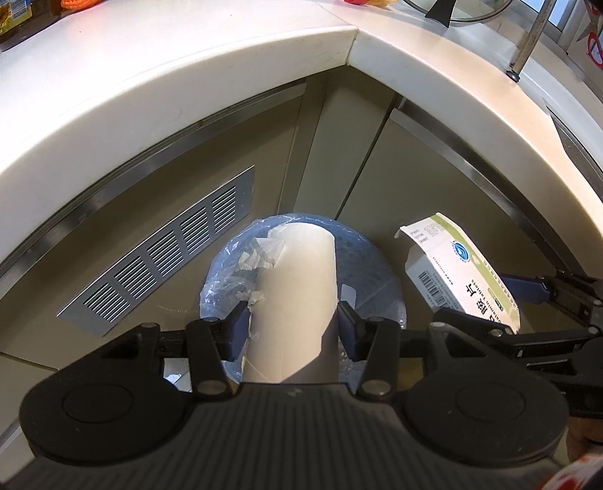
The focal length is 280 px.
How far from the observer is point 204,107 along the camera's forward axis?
0.448 ft

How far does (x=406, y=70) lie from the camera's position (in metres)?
0.184

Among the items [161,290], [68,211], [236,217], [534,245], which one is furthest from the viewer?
[236,217]

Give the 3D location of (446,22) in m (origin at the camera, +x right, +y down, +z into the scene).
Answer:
(0.333, -0.472, 0.406)

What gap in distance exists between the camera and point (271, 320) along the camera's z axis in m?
0.133

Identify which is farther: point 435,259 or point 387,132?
point 387,132

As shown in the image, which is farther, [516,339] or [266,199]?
[266,199]

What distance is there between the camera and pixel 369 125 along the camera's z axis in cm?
26.9

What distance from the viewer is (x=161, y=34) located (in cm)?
13.1

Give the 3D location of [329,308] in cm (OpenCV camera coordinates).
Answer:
(1.8, 3.6, 14.1)

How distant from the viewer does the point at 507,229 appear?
21.7cm

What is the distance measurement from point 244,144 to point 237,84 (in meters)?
0.088

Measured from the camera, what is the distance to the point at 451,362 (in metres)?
0.065

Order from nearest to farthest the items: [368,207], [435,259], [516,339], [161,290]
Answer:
[516,339] → [435,259] → [161,290] → [368,207]

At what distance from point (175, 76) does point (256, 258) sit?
0.379 feet

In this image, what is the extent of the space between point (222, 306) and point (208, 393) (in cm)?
24.6

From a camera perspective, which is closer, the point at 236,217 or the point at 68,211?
the point at 68,211

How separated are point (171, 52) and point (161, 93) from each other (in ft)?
0.104

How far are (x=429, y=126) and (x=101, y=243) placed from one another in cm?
28.7

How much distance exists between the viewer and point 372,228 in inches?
14.13

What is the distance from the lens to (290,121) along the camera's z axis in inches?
10.34

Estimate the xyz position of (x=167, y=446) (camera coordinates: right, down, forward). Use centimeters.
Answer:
(-2.4, 4.0, 3.9)

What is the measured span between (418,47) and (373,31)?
47 millimetres
